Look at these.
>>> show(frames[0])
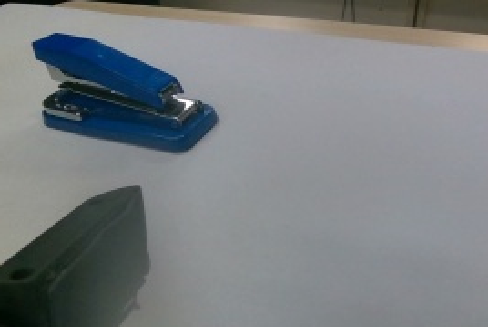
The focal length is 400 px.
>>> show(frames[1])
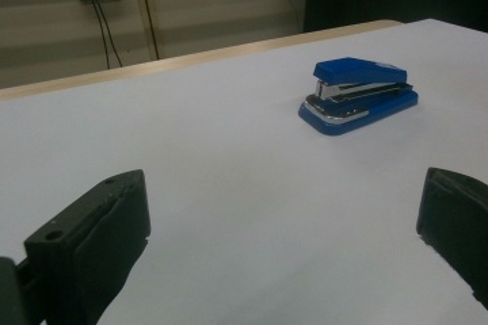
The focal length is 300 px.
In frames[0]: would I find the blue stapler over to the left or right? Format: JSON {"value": "left"}
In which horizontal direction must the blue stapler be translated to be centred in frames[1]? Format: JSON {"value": "left"}
